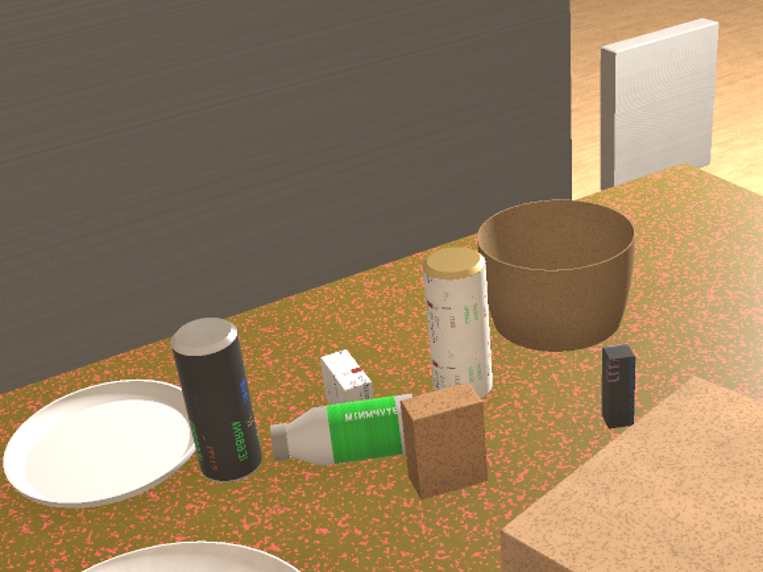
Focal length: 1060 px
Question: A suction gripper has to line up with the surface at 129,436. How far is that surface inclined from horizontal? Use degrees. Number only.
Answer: 0

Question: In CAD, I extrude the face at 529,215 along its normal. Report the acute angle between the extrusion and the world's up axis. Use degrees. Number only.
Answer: 89

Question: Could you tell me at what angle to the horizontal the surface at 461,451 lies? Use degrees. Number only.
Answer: 90

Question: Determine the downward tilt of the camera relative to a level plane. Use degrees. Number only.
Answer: 29

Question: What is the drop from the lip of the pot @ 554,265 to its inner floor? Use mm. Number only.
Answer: 91

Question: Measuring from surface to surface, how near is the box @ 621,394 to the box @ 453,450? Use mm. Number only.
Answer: 117

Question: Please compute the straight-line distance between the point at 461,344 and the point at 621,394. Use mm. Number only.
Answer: 138

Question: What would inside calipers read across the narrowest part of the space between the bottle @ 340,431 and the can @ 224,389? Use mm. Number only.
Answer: 12

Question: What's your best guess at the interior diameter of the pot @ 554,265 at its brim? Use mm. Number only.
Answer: 144

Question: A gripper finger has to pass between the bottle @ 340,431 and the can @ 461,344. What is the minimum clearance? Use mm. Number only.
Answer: 43

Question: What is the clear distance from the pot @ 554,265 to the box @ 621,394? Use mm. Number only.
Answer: 94

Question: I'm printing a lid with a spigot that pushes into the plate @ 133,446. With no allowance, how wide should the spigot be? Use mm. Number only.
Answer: 171

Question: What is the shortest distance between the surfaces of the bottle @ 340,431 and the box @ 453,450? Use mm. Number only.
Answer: 13

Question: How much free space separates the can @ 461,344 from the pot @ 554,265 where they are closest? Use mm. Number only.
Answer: 49

